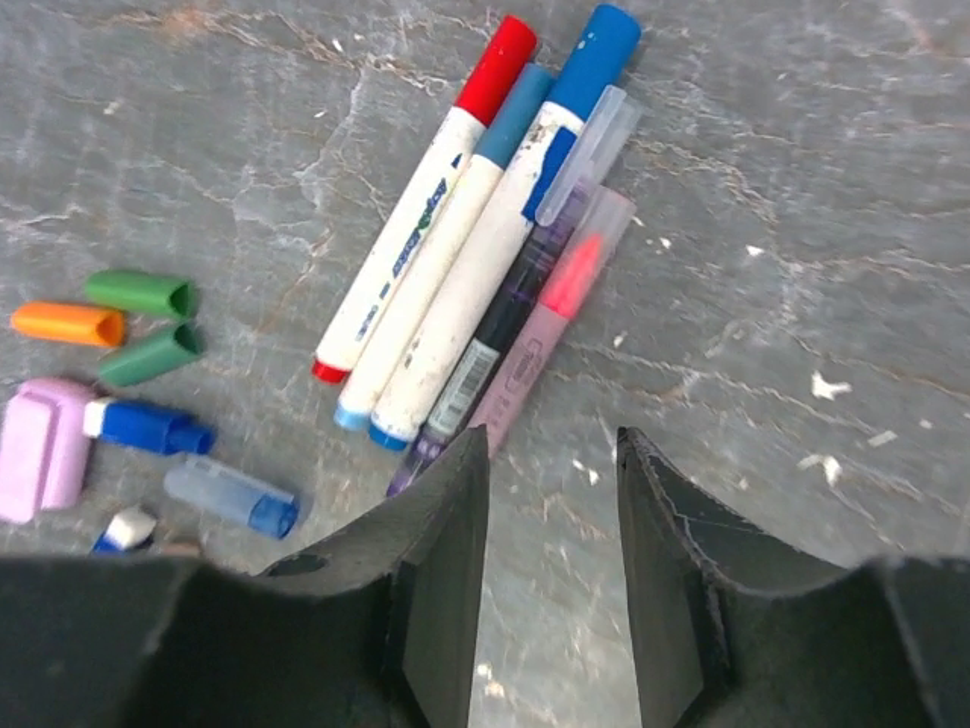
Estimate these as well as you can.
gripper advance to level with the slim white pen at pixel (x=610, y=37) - 10.4 cm
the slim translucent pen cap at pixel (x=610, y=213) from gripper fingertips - 7.6 cm
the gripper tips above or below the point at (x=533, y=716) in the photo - above
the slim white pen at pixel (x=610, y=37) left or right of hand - right
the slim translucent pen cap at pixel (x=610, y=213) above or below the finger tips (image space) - above
